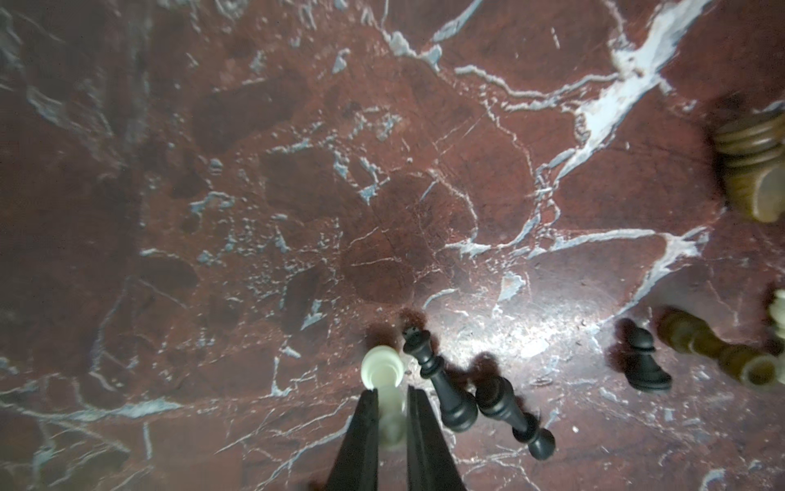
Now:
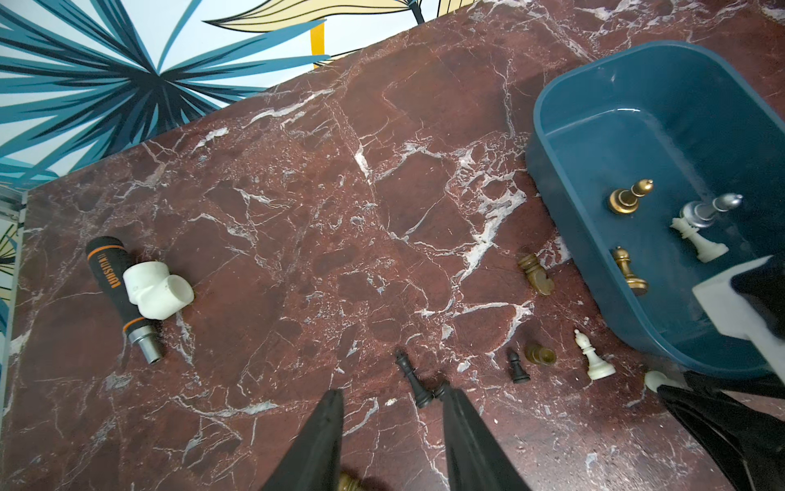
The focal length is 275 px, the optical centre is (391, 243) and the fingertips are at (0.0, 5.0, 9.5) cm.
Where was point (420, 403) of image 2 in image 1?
[451, 416]
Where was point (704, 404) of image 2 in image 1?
out of view
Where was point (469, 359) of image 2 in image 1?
[547, 337]
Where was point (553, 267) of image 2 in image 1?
out of view
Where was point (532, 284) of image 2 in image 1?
[737, 194]
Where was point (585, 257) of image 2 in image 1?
out of view
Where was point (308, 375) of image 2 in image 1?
[228, 358]
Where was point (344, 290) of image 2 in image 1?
[280, 192]
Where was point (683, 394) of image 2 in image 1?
out of view
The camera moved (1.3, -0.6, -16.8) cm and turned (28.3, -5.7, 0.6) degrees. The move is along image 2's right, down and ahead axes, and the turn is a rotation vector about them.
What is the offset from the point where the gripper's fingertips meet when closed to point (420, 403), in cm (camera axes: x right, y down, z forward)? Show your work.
In image 1: (451, 416)
Lens distortion: small
Without the rotation = (451, 416) rotated by (-28.3, 5.7, -0.6) degrees = (542, 746)
Shift in y = 746 − 403 = 343 px
Pixels from centre = 746 − 243 = 503 px
Depth = (focal length × move down − pixels from centre × move ahead) ÷ shift = (275 × (-0.6) − 503 × (-16.8)) ÷ 343 = (-165 − (-8450.4)) ÷ 343 = 8285.4 ÷ 343 = 24.2 cm
Right of the camera ≈ 2.6 cm
Down from the camera ≈ 13.2 cm
From the fingertips = (right, down, depth) − fingertips = (2.6, 13.2, 24.2) − (0.0, 5.0, 9.5) = (2.6, 8.2, 14.7) cm
Would the fingertips close on that exact spot? no
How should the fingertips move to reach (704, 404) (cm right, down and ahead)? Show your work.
In image 1: out of view, so can't triangulate
Estimated depth ≈ 17.2 cm
Right of the camera ≈ 19.6 cm
Down from the camera ≈ 9.5 cm
From the fingertips = (right, down, depth) − fingertips = (19.6, 9.5, 17.2) − (0.0, 5.0, 9.5) = (19.6, 4.5, 7.7) cm
Would the fingertips close on that exact spot? no
